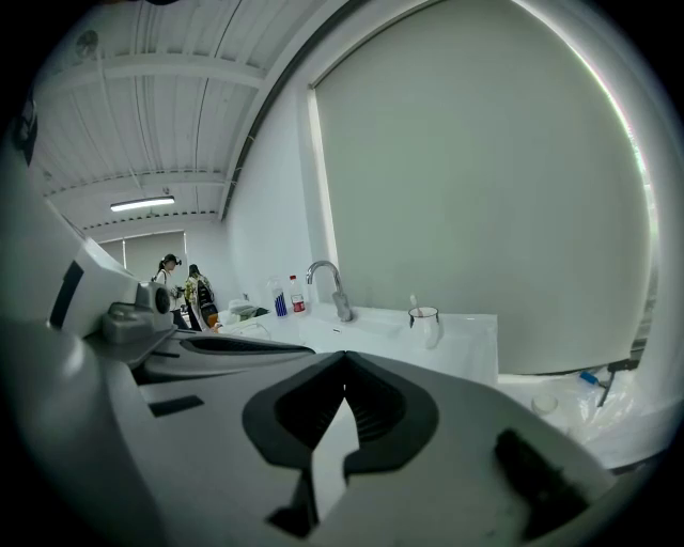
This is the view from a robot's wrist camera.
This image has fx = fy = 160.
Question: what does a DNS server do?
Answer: It translates domain names into IP addresses.

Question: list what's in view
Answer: gripper, sink, faucet, cup, bottles, blind, ceiling light, two people

Question: Judge whether the point @ <415, 302> lies more than 47 cm away from the camera.
Answer: Nope

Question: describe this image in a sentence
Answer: A fisheye view from a gripper shows a white sink by a wall with a large pale blind, with two people in the background under a white ceiling.

Question: camera to the surface at <377, 377> distance pls
Answer: Approx. 7 cm

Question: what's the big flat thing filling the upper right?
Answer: a pale roller blind

Question: Is it the case that the surface at <386, 158> is closer to the camera than the surface at <264, 258>?
Answer: Yep

